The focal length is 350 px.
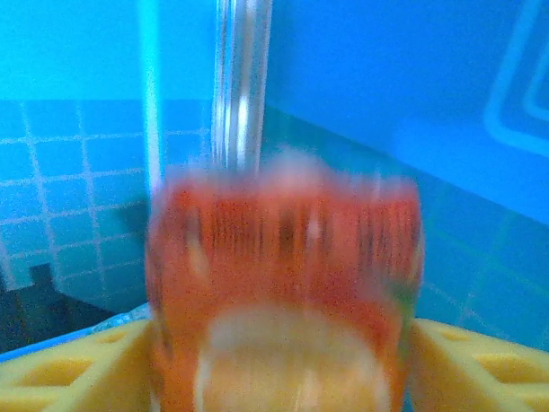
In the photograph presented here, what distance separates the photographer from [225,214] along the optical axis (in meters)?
0.072

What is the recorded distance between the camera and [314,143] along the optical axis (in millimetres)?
285

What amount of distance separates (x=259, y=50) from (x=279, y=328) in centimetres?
28.4

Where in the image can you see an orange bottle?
(283, 276)

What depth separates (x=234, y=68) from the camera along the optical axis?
12.41 inches

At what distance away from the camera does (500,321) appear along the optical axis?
0.616ft

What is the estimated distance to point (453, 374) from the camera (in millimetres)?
68

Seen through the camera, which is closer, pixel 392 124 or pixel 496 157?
pixel 496 157

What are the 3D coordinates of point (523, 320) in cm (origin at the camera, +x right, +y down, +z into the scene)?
(12.8, 5.9, 17.8)

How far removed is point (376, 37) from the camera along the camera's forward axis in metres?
0.217

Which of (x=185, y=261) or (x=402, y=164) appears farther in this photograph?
(x=402, y=164)

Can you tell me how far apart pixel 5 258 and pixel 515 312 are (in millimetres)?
382

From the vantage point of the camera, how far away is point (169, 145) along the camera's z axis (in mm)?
339

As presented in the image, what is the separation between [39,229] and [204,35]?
226 mm

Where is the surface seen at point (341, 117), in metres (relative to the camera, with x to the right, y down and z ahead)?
(0.049, -0.064, 0.255)

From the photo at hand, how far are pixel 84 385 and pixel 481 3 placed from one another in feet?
0.686

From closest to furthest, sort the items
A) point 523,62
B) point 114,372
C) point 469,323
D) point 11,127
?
point 114,372
point 523,62
point 469,323
point 11,127

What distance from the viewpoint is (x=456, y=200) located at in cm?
19.4
